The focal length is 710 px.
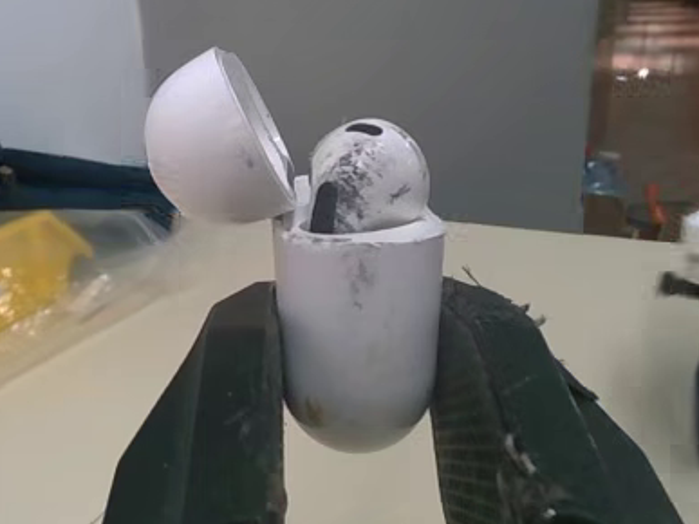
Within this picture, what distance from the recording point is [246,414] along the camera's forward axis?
0.220 feet

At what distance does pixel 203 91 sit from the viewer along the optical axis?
0.078 meters

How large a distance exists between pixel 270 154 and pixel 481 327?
0.100 ft

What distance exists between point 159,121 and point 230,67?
1.1 centimetres

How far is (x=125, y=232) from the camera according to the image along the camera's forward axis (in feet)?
1.866

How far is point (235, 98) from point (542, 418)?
4.6cm

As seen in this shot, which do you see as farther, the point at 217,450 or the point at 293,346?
the point at 293,346

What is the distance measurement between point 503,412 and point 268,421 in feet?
0.072

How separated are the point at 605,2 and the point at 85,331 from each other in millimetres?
615

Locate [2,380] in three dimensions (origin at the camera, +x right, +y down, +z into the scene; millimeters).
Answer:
(-228, 78, 450)

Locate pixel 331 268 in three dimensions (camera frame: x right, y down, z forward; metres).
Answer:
(-0.002, 0.001, 0.078)

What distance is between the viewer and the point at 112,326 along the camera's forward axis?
1.730 ft

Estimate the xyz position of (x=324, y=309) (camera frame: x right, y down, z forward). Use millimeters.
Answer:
(-3, 5, 80)

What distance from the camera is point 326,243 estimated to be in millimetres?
78

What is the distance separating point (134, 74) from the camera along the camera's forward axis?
86.4 cm

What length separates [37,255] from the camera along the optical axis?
503mm

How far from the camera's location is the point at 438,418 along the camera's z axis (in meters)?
0.087

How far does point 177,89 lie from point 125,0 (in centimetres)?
85.6

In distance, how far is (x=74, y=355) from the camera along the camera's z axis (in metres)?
0.492
